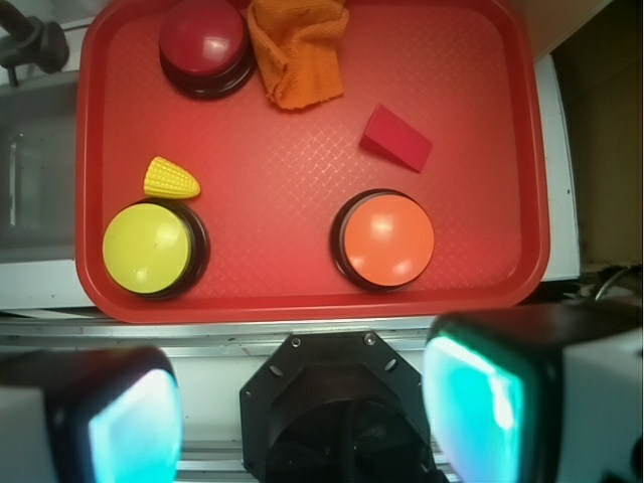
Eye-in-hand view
If the red wedge block seen at 396,137 should be pushed toward the grey faucet, do the fingers go on its right or left side in the camera image?
right
If the arm slides the orange button seen at 382,237 to the left in the image, does that move it away from or toward the grey faucet?
toward
Sweeping upward from the bottom border of the picture, would the grey faucet be reached after the yellow button seen at 150,248?
yes
